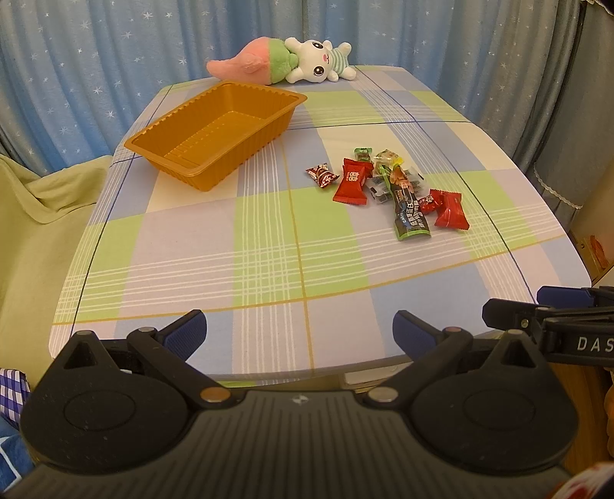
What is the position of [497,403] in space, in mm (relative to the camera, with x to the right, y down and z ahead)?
(46, 37, 47)

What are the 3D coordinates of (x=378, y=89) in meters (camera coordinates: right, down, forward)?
(0.200, -0.393, 0.638)

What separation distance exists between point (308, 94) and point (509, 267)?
1.826 feet

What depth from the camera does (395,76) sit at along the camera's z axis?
71.4cm

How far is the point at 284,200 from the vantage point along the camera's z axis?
392mm

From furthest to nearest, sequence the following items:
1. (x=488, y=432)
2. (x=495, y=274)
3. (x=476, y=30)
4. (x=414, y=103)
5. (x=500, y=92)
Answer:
(x=500, y=92) > (x=476, y=30) > (x=414, y=103) > (x=495, y=274) > (x=488, y=432)

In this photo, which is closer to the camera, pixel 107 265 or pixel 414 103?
pixel 107 265

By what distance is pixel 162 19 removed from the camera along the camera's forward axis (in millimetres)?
600

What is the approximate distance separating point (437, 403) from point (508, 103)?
4.944 feet

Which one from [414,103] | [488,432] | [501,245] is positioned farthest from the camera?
[414,103]

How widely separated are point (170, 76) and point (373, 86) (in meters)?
0.652

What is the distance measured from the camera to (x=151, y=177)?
441 mm

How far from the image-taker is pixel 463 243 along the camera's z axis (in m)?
0.333

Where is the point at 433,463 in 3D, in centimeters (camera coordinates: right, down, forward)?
(2.5, 4.1, 3.7)

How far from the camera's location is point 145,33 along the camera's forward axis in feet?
2.043

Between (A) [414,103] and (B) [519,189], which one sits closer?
(B) [519,189]

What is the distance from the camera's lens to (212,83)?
715 mm

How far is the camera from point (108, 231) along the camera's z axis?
0.368 meters

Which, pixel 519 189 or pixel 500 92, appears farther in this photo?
pixel 500 92

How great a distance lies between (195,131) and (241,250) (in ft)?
1.048

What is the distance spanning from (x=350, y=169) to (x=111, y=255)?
0.359 m

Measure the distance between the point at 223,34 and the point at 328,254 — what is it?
0.827 m

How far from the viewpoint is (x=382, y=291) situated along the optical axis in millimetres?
300
